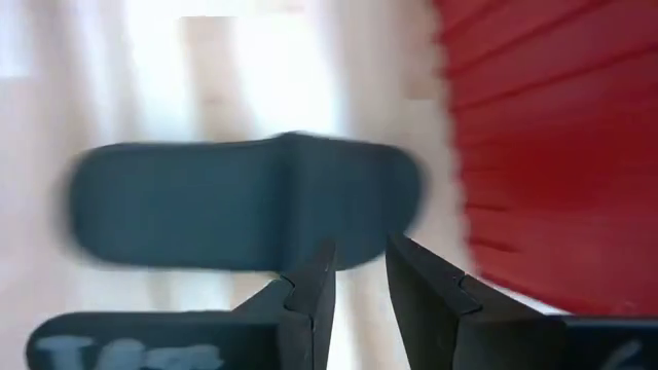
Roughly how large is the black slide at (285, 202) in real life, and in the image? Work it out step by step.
Real size ≈ 22.8 cm
Endpoints: (69, 202), (418, 202)
Size in pixels = 418 - 69 = 349 px
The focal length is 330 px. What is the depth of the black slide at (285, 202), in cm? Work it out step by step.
Depth = focal length * real size / size in pixels = 330 * 22.8 / 349 = 21.6 cm
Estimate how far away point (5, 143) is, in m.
0.195
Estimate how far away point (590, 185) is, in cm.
19.4
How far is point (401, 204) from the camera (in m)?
0.255
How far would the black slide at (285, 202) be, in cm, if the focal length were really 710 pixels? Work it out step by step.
Depth = focal length * real size / size in pixels = 710 * 22.8 / 349 = 46.4 cm
